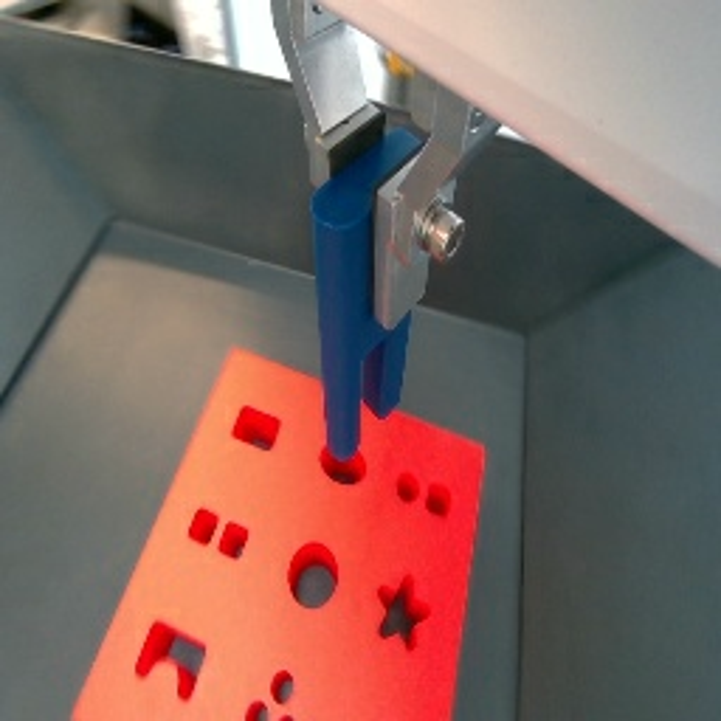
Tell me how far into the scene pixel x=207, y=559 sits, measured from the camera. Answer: 31.8 cm
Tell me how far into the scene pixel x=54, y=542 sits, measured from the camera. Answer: 36.6 cm
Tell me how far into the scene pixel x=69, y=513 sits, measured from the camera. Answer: 37.7 cm
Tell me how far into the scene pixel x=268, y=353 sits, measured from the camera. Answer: 45.3 cm
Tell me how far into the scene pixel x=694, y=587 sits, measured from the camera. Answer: 27.8 cm
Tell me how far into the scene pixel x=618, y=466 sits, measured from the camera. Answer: 34.3 cm
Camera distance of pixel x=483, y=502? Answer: 39.8 cm
